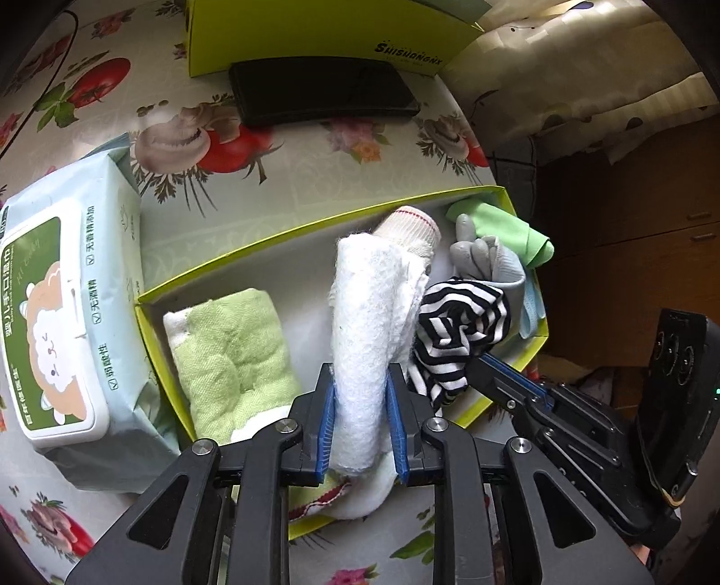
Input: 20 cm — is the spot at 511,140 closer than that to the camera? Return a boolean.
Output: False
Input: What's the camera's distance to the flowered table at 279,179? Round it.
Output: Roughly 16 cm
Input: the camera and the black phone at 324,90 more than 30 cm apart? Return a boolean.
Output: False
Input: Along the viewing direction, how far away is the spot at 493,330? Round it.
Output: Roughly 16 cm
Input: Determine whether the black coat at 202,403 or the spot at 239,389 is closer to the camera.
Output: Black coat not found
